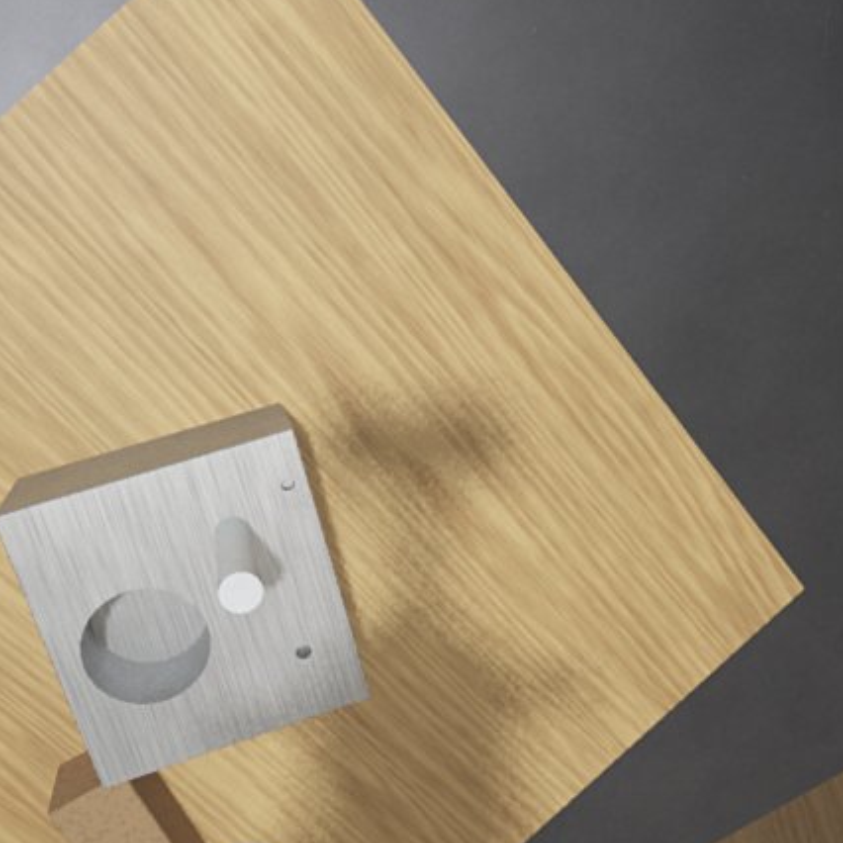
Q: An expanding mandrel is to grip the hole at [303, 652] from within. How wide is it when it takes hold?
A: 0.6 centimeters.
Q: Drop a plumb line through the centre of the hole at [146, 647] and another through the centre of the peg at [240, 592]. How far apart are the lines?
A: 5.4 centimeters.
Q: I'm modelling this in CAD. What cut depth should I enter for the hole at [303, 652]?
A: 1.0 centimeters.
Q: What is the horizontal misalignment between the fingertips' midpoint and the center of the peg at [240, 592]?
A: 2.9 centimeters.
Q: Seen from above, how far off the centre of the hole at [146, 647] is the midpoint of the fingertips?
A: 8.3 centimeters.
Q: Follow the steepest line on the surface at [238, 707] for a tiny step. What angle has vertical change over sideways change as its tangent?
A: 0 deg.
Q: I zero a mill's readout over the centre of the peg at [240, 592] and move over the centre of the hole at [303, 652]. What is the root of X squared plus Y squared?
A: 5.7 centimeters.
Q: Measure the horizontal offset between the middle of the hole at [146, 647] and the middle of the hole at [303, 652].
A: 6.0 centimeters.
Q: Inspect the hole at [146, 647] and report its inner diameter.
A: 4.8 centimeters.
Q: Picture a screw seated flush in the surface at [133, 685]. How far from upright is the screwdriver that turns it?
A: 90 deg.
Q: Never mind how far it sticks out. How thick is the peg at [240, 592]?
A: 1.4 centimeters.
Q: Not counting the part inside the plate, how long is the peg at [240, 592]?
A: 5.6 centimeters.
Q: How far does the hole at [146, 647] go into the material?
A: 3.4 centimeters.
